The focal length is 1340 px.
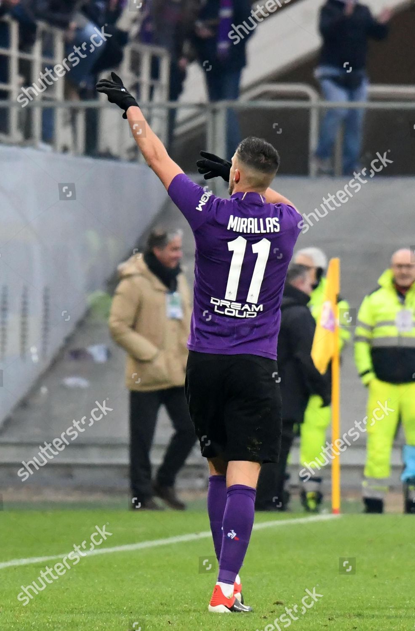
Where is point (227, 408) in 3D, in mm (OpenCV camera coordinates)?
(78, 361, 5191)

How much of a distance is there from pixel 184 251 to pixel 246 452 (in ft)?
23.7

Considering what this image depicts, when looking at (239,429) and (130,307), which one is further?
(130,307)

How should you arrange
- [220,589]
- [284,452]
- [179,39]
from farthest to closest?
[179,39] → [284,452] → [220,589]

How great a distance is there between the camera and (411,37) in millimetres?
18281

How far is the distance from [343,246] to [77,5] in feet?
11.7

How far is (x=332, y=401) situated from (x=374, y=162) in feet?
7.72

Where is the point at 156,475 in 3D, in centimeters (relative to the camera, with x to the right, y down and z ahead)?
(-41, 129, 1076)

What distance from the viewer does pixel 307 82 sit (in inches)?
712

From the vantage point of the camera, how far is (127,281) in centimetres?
1088

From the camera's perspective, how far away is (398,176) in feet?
39.0

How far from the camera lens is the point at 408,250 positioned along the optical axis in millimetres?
10836

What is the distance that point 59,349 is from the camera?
1167cm

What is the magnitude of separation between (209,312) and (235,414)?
0.41m

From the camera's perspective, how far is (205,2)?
44.7 ft

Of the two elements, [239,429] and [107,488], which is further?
[107,488]

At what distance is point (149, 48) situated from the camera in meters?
13.3

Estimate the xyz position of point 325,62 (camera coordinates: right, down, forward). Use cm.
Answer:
(118, -253, 1333)

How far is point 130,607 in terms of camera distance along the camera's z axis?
17.6 ft

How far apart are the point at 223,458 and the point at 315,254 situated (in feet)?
19.4

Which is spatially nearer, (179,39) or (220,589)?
(220,589)

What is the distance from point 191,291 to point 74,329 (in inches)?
42.0

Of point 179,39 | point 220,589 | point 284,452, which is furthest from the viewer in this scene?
point 179,39
